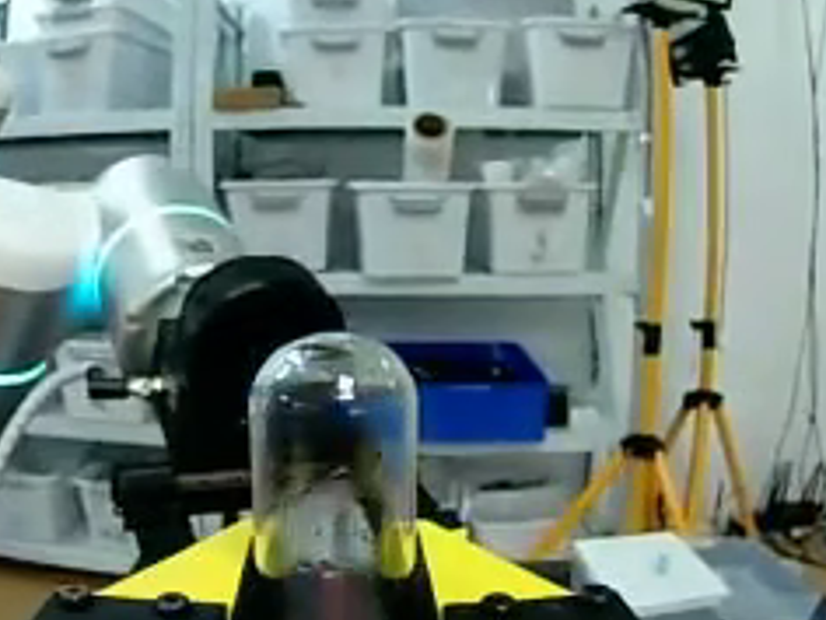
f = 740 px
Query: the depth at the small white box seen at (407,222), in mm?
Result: Roughly 1749 millimeters from the viewpoint.
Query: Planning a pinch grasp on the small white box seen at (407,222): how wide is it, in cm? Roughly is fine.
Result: The small white box seen at (407,222): about 26 centimeters.
